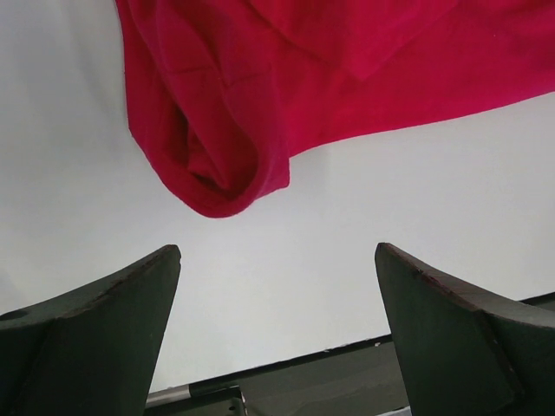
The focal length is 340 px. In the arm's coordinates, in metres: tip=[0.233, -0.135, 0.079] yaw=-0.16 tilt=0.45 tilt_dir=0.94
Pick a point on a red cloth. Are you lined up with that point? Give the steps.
Red cloth: at (239, 84)
Where the gripper would land: (252, 186)
Error right in the image ~ -0.011 m
Error up in the image ~ 0.069 m
Image right, in the arm's axes = (cos(yaw), sin(yaw)) = (cos(-0.16), sin(-0.16)) = (0.987, -0.159)
Image up, in the arm's axes = (-sin(yaw), cos(yaw)) = (0.159, 0.987)
Move = error right * image right + error up * image up = -0.011 * (0.987, -0.159) + 0.069 * (0.159, 0.987) = (0.000, 0.070) m
Target = tip + move = (0.233, -0.135) + (0.000, 0.070) = (0.233, -0.065) m
Distance to move = sqrt(0.000**2 + 0.070**2) = 0.070 m
Lined up (within 0.02 m)? 0.070 >= 0.02, so no
